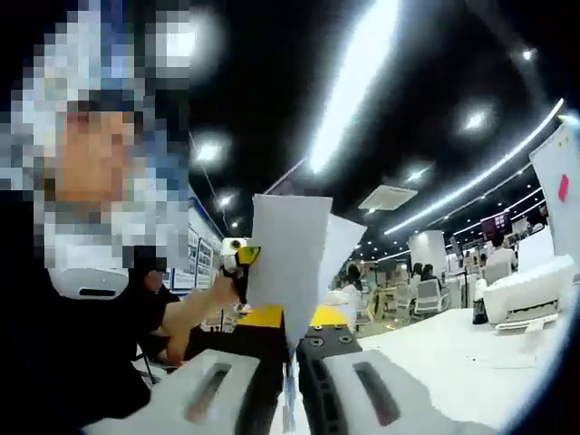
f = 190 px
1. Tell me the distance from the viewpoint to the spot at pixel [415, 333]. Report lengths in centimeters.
About 53.9 cm.
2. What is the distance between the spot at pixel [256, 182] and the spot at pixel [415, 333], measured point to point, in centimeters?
Estimated: 314.4 cm.
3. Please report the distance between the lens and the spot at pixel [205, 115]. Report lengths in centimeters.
Looks like 196.3 cm.
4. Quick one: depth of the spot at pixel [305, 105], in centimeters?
Its depth is about 186.0 cm.
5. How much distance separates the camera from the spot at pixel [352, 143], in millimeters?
Depth: 2319 mm.
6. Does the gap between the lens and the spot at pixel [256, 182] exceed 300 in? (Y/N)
N.
